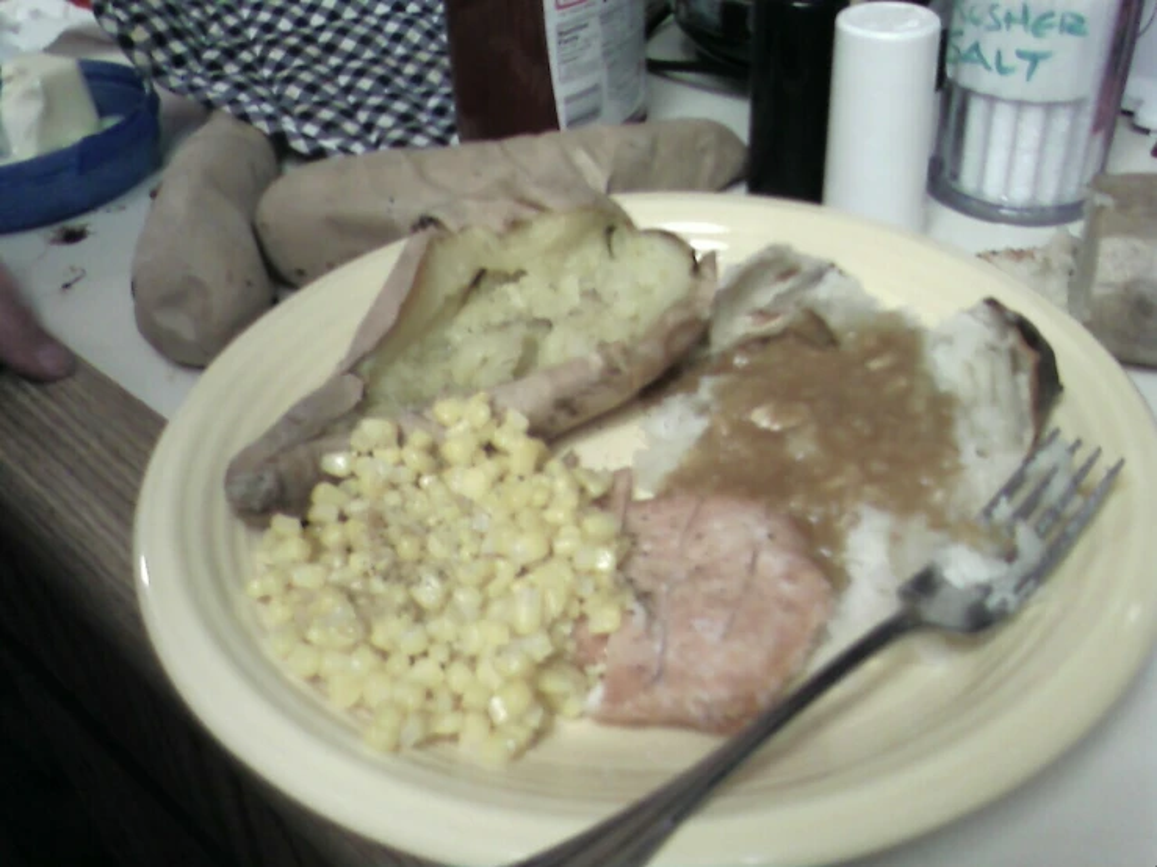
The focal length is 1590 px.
What's the distance from my viewpoint to the fork tines in cm? Leave out the unit. Answer: 39.8
Distance between the brown gravy at (827, 429) and the pile of corn at (445, 582) please
Give it in cm. Leave out the unit. Answer: 11.3
So how far is the meat slice at (710, 612) from the baked potato at (498, 338) in cm? Leave out the unit. Answer: 11.4
